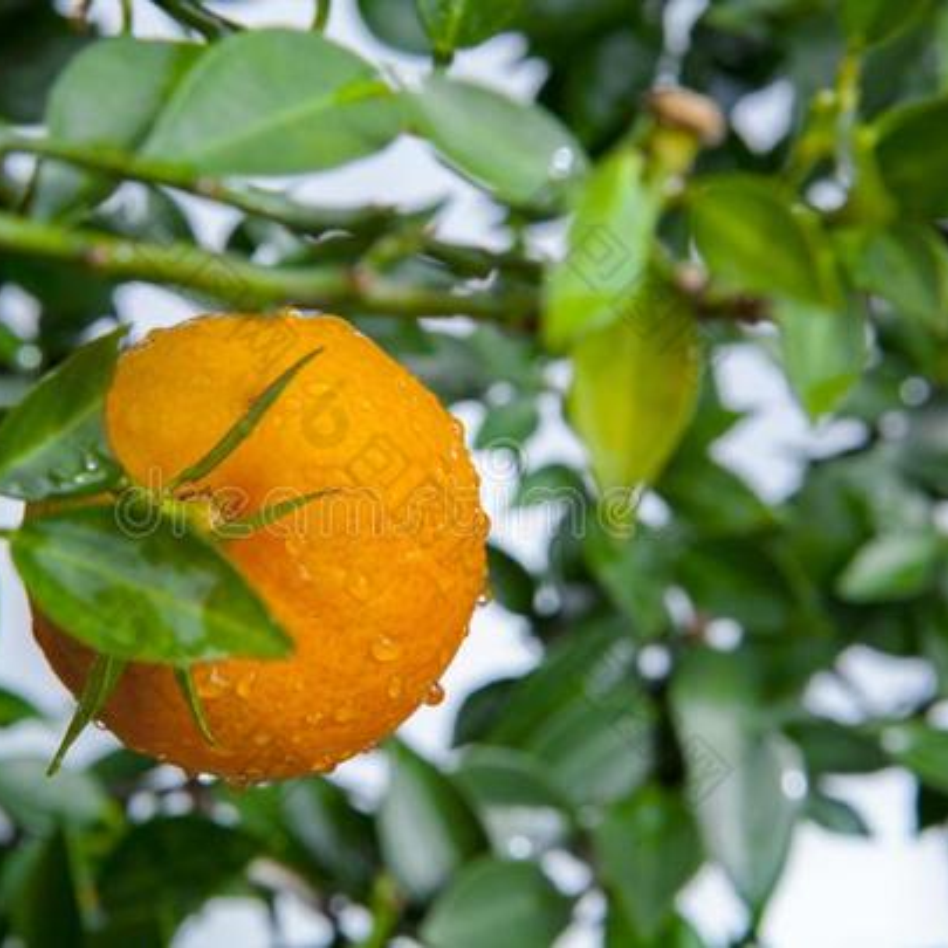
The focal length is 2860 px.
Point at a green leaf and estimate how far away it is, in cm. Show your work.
Location: (141, 591)
Edge pixels: (12, 546), (289, 642)
Size in the image = √((289 − 12)² + (642 − 546)²) = 293 px
Actual size ≈ 3.4 cm
Depth = focal length × actual size ÷ size in the image = 2860 × 3.4 ÷ 293 = 33.2 cm
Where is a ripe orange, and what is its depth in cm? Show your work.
Location: (312, 560)
Edge pixels: (289, 312), (307, 771)
Size in the image = √((307 − 289)² + (771 − 312)²) = 459 px
Actual size ≈ 5.7 cm
Depth = focal length × actual size ÷ size in the image = 2860 × 5.7 ÷ 459 = 35.5 cm
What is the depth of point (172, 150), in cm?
36.2
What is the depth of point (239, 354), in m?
0.36
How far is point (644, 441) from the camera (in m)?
0.40
